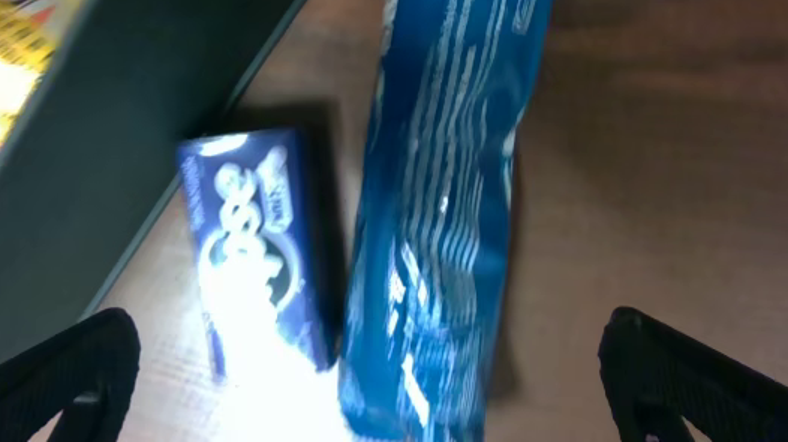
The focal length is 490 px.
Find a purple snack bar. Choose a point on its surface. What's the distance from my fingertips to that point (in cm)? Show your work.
Where the fingertips would meet: pixel (361, 348), depth ≈ 9.5 cm
Purple snack bar: pixel (241, 170), depth ≈ 14.2 cm
Ahead = object depth − fingertip depth = 14.2 − 9.5 = 4.7 cm
Right of the fingertips ≈ -3.5 cm
Down from the fingertips ≈ -3.5 cm
Distance = √(ahead² + right² + down²) = √(4.7² + (-3.5)² + (-3.5)²) = 6.8 cm
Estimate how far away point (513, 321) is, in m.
0.159
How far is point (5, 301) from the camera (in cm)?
12.5
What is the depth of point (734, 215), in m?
0.145
